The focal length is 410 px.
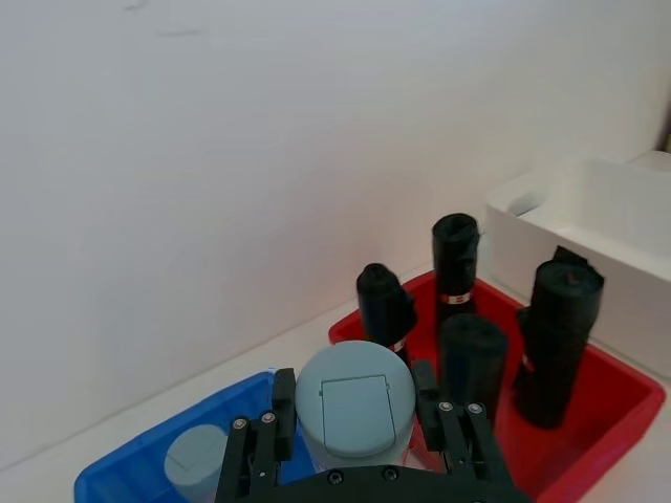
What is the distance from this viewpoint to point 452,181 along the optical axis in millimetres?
569

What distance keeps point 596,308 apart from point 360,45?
32.6 centimetres

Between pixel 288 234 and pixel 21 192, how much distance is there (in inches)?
9.58

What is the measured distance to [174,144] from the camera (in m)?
0.37

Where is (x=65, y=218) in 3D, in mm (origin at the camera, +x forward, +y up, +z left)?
(346, 23, 230)

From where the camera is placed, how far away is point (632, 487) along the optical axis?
329 millimetres

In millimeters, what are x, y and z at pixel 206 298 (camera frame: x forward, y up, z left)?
(443, -56, 141)

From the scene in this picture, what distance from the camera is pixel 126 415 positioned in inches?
17.67

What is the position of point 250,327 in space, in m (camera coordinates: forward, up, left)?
(0.491, -0.097, 0.104)

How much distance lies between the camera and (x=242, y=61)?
37.2cm

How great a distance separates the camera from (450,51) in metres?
0.48

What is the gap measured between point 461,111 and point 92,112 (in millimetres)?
412

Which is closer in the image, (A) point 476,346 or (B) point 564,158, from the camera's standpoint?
(A) point 476,346

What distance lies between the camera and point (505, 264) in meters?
0.52

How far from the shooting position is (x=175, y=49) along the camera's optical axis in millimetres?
342

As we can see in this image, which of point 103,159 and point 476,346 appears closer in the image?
point 476,346

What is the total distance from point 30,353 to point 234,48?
1.085 feet

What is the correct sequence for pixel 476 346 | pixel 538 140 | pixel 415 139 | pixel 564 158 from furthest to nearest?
pixel 564 158
pixel 538 140
pixel 415 139
pixel 476 346

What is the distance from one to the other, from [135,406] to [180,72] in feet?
1.16

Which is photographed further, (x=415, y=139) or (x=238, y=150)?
(x=415, y=139)

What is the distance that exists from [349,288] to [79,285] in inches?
12.14

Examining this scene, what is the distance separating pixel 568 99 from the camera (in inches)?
24.61

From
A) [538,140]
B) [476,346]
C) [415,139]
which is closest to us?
[476,346]
